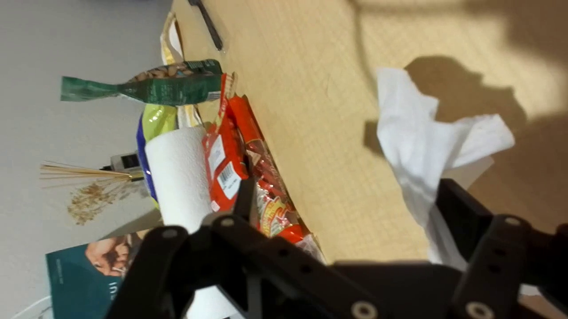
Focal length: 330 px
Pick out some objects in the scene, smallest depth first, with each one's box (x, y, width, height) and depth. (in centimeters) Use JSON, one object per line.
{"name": "red snack bag", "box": [229, 96, 75, 148], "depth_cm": 36.2}
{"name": "red snack bag", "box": [202, 74, 46, 137], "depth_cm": 39.9}
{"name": "green nut bag", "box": [60, 59, 162, 47], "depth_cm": 42.8}
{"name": "black pen", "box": [189, 0, 34, 51], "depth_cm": 44.8}
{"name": "white paper towel roll", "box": [145, 127, 92, 192], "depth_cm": 47.8}
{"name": "teal book", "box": [46, 230, 103, 89], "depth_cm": 54.6}
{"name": "dried flower bunch", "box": [40, 163, 92, 63], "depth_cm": 76.2}

